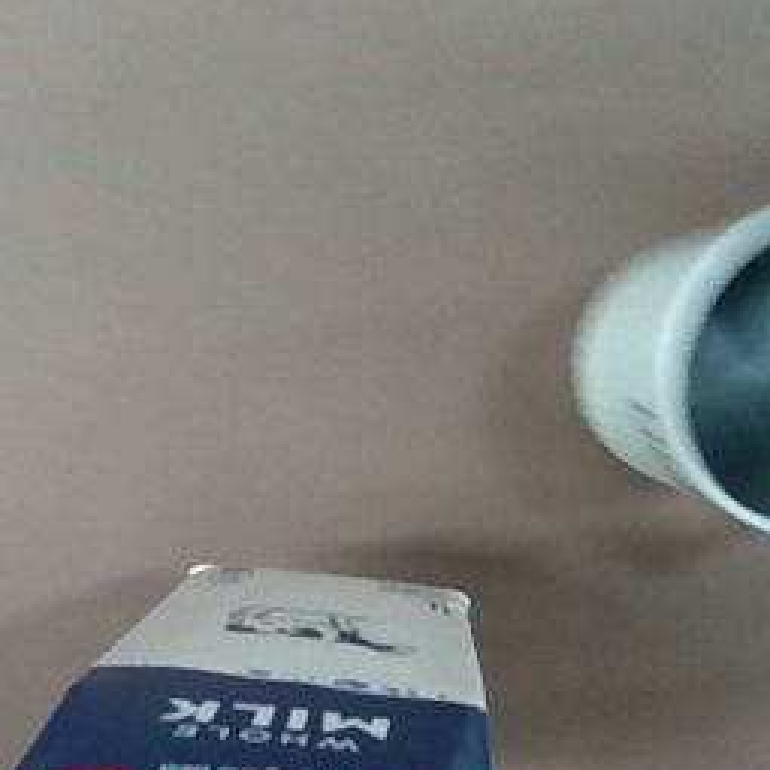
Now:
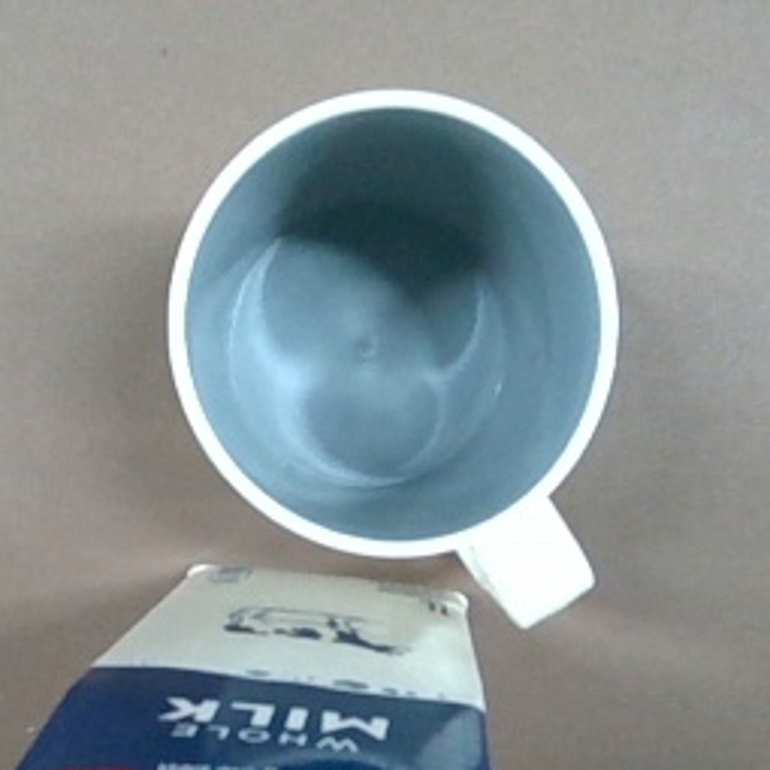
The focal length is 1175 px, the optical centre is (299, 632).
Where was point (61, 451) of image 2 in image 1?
[470, 497]
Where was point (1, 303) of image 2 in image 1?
[404, 394]
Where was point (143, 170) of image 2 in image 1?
[499, 265]
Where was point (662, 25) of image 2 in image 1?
out of view
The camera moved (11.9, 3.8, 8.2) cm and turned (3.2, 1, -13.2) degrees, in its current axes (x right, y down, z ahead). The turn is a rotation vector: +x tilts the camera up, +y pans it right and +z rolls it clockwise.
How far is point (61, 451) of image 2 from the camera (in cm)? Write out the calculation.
Same point in image 1: (470, 497)
Lens distortion: small
With the camera's turn undone = (470, 497) rotated by (-3.2, -1, 13.2) degrees = (467, 603)
Parallax in x = 467 - 61 = 406 px
Pixels from centre = 467 - 299 = 168 px
Depth = (focal length * move right - pixels from centre * move ahead) / parallax = (1175 * 11.9 - 168 * 8.2) / 406 = (13982.5 - 1377.6) / 406 = 12604.9 / 406 = 31.0 cm
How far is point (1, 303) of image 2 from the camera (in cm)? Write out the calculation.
Same point in image 1: (404, 394)
Lens distortion: small
With the camera's turn undone = (404, 394) rotated by (-3.2, -1, 13.2) degrees = (426, 489)
Parallax in x = 426 - 1 = 425 px
Pixels from centre = 426 - 299 = 127 px
Depth = (focal length * move right - pixels from centre * move ahead) / parallax = (1175 * 11.9 - 127 * 8.2) / 425 = (13982.5 - 1041.4) / 425 = 12941.1 / 425 = 30.4 cm
